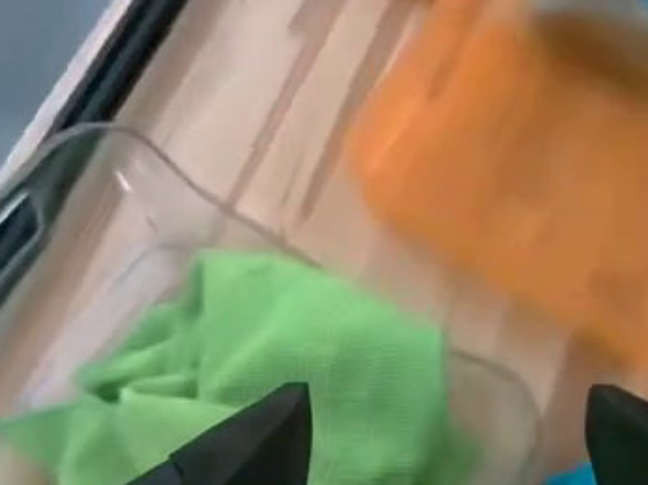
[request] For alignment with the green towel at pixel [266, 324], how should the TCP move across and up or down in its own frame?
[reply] left 2.6 in / down 1.5 in
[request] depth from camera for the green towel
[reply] 10.0 in
